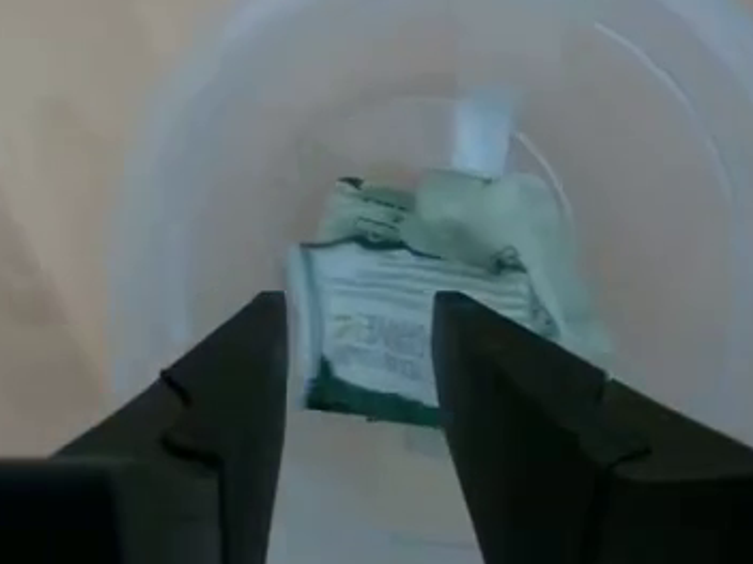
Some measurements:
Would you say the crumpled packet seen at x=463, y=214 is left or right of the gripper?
right
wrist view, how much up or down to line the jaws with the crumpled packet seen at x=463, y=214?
up by 0.7 cm
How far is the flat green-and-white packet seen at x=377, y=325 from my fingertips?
1.8 cm
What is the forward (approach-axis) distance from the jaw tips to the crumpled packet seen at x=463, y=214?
2.9 cm
